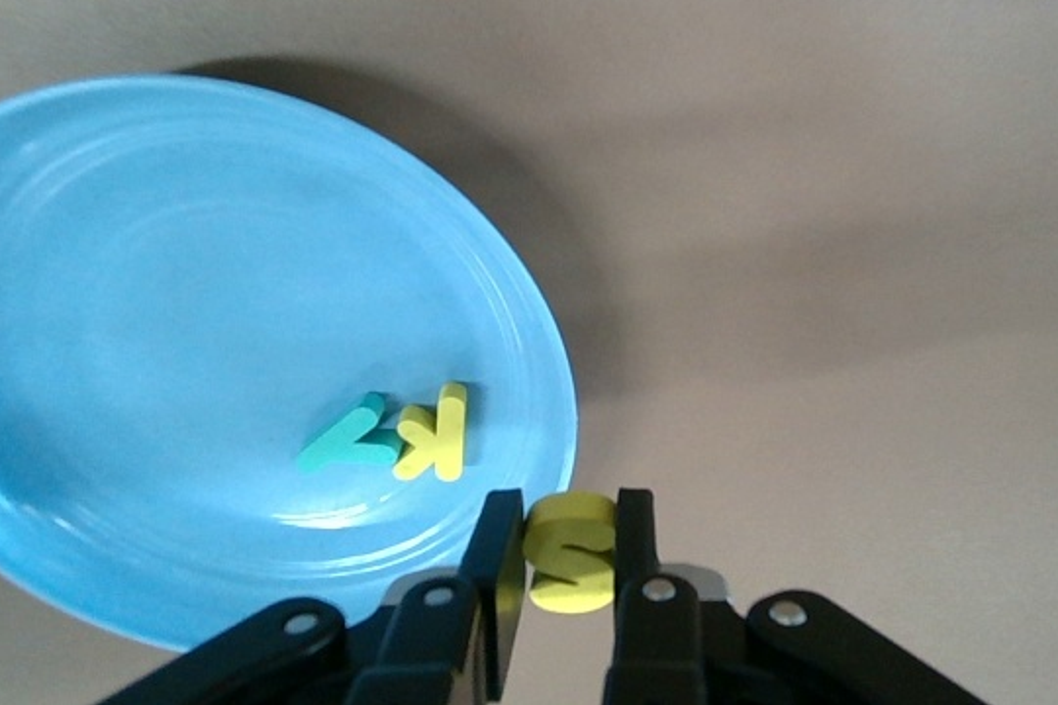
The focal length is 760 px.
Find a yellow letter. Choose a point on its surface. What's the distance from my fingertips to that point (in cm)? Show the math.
Where the fingertips would meet: at (569, 532), depth ≈ 16.4 cm
Yellow letter: at (569, 531), depth ≈ 14.5 cm
Forward = object depth - fingertip depth = 14.5 - 16.4 = -1.9 cm
Right of the fingertips ≈ 0.1 cm
Down from the fingertips ≈ -0.7 cm
Straight-line distance = √(forward² + right² + down²) = √((-1.9)² + 0.1² + (-0.7)²) = 2.0 cm
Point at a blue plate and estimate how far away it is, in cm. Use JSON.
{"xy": [222, 261], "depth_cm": 21.9}
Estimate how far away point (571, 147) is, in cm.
21.1
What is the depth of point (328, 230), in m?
0.215
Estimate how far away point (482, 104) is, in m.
0.206
